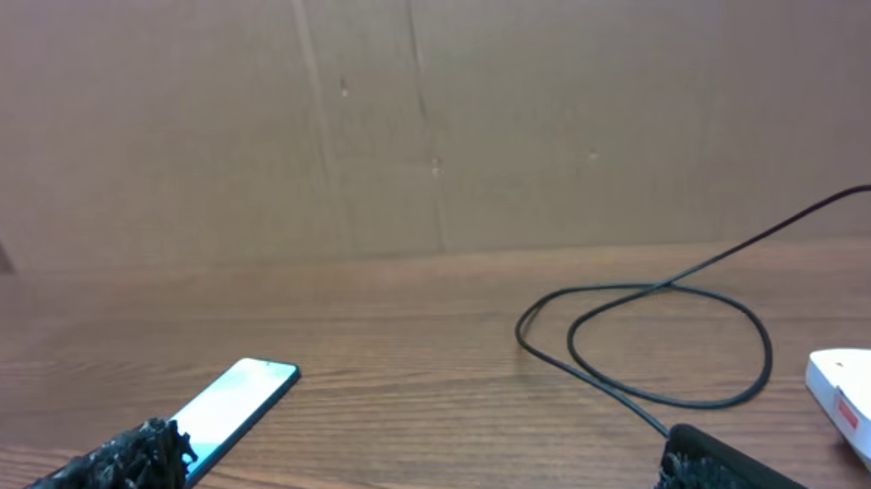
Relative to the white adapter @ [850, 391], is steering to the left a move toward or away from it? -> Away from
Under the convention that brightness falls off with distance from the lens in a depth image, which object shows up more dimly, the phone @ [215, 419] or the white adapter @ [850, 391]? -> The phone
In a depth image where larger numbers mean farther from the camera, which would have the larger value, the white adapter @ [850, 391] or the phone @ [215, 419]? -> The phone
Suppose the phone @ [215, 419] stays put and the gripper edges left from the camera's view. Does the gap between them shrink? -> Yes
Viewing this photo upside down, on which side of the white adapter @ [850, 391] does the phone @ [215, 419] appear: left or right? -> Right
